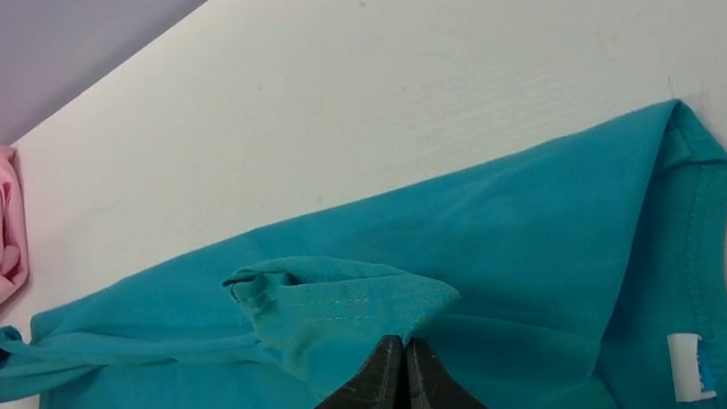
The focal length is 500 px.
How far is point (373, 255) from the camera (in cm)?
27.6
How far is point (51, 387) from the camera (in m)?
0.439
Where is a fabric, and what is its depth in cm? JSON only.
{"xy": [548, 265], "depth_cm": 22.1}
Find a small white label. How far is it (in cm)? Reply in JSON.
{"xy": [683, 345], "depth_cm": 18.8}
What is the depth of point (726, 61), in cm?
20.3
